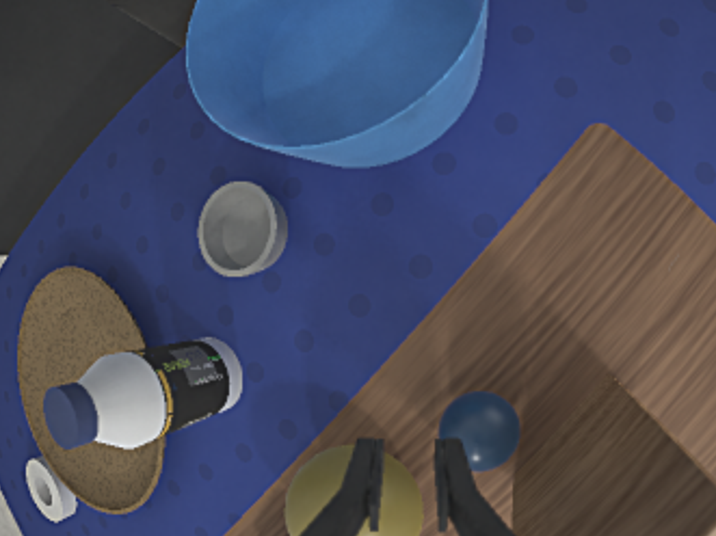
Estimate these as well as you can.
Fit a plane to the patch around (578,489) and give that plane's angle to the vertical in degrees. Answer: 0
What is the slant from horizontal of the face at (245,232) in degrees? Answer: 0
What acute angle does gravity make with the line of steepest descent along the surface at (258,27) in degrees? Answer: 7
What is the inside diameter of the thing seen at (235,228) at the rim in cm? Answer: 4.9
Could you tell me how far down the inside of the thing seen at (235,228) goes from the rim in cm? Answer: 1.7
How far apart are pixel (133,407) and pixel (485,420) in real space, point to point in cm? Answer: 16.8
